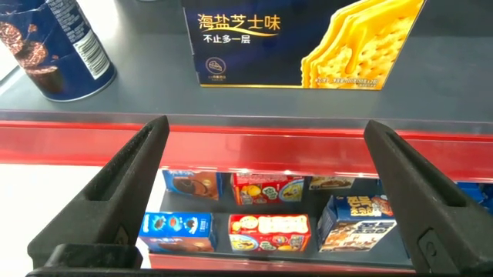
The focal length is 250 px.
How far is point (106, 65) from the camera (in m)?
0.211
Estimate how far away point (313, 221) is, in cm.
52.0
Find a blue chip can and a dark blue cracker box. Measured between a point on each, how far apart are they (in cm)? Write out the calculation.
Blue chip can: pixel (62, 46), depth ≈ 17.6 cm
Dark blue cracker box: pixel (300, 42), depth ≈ 17.7 cm
Gap in the image plane ≈ 16.7 cm
Depth gap = 17.7 − 17.6 = 0.1 cm
Total distance = √(gap in the image plane² + depth gap²) = √(16.7² + 0.1²) = 16.7 cm
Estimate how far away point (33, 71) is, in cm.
18.2
